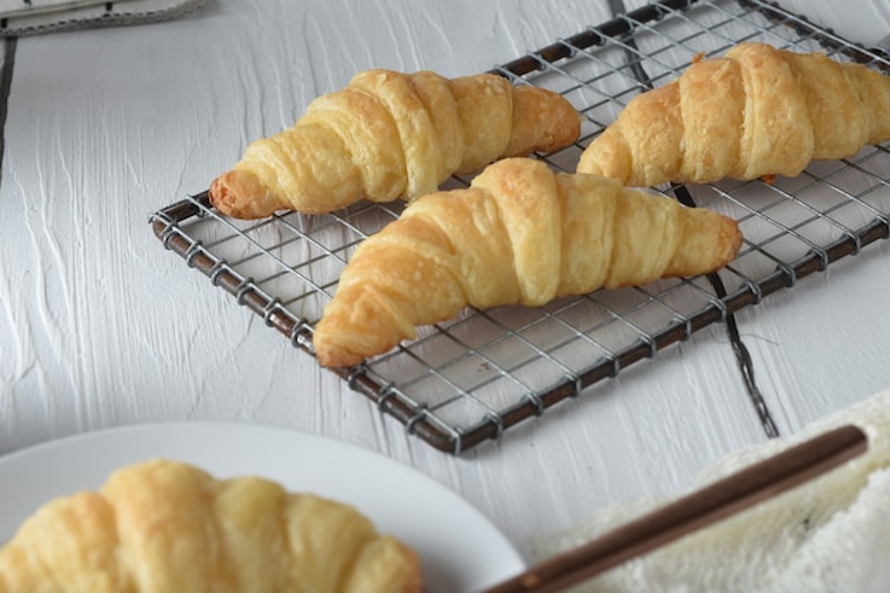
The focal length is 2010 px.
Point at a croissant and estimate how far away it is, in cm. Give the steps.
Location: (513, 252)
Edge pixels: (326, 307), (735, 222)
Size in pixels = √((735 - 326)² + (307 - 222)²) = 418 px
Real size ≈ 13.0 cm
Distance from the camera = focal length · real size / size in pixels = 2010 · 13.0 / 418 = 62.5 cm
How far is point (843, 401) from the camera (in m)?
0.622
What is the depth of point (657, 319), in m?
0.650
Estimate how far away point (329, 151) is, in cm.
67.6
